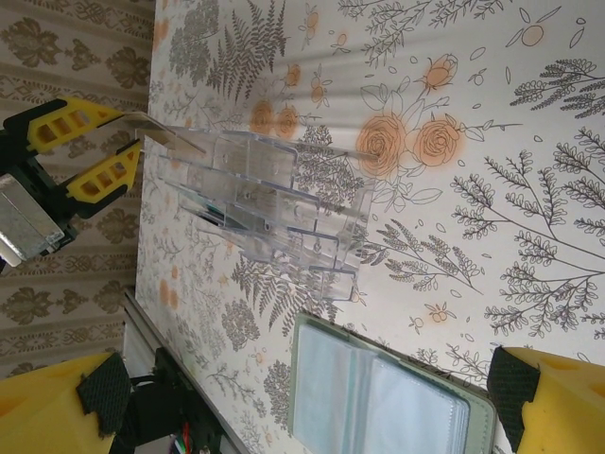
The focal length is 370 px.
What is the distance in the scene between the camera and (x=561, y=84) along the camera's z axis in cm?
16.2

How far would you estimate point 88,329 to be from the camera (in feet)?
2.273

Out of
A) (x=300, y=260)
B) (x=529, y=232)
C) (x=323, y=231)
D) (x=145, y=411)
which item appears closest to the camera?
(x=529, y=232)

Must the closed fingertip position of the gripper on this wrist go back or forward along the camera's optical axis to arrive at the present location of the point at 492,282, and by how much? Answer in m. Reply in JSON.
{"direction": "forward", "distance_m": 0.092}

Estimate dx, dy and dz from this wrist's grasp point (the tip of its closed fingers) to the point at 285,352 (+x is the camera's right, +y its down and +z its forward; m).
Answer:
(-0.018, 0.073, 0.226)

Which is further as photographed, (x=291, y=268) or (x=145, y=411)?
(x=145, y=411)

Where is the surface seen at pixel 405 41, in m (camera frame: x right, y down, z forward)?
(0.061, -0.114, 0.224)

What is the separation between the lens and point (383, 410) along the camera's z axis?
232 mm

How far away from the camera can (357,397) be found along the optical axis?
0.246 metres

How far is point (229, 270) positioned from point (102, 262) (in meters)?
0.411

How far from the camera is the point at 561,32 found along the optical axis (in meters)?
0.162

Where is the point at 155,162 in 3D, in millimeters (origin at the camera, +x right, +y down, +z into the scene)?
(-236, -101, 578)

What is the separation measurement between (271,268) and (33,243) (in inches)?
7.24

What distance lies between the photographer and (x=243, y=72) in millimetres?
372

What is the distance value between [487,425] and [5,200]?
268mm

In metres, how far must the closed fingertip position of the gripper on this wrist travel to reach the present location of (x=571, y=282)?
0.133

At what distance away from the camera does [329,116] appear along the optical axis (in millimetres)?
277

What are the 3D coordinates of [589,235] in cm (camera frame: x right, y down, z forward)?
(12.0, 0.4, 15.5)

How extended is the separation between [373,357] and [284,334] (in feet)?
0.346

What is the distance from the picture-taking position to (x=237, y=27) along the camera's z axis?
0.380m

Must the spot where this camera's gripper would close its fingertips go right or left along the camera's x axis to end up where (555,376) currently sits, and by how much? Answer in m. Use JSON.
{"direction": "right", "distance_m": 0.049}

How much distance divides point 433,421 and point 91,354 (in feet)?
2.329

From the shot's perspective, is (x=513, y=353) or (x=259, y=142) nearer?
(x=513, y=353)

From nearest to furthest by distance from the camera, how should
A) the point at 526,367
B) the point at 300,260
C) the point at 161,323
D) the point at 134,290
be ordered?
the point at 526,367
the point at 300,260
the point at 161,323
the point at 134,290

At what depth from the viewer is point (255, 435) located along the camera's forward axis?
35.7cm

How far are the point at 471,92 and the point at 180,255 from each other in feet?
1.368

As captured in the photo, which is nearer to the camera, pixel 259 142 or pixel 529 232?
pixel 529 232
